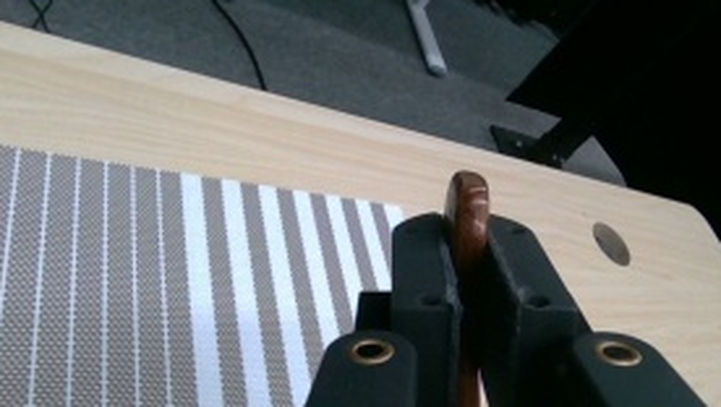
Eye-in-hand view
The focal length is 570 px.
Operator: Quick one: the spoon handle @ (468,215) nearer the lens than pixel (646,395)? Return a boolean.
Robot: false
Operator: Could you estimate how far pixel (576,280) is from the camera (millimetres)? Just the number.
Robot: 461
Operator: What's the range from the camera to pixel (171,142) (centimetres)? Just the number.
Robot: 34.0
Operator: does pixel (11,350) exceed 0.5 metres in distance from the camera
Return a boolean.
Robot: false
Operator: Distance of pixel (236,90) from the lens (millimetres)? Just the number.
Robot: 394
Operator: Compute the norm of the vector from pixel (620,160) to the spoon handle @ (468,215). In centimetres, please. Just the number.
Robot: 189.2
